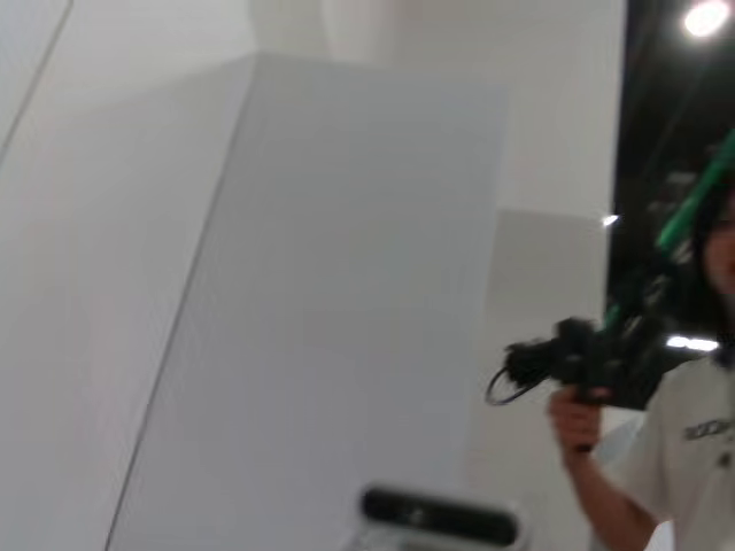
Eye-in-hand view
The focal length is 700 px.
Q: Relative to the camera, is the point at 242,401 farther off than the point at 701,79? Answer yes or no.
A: no
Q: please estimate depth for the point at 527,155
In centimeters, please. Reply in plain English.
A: Roughly 207.8 cm.
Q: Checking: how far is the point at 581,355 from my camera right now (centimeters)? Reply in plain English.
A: Estimated at 101.0 cm.
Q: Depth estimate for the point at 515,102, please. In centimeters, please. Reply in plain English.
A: That's 217.5 cm.
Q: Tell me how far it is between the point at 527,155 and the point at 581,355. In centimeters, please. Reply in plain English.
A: About 118.2 cm.
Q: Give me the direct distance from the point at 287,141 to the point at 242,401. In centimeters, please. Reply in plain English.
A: Around 38.9 cm, point to point.
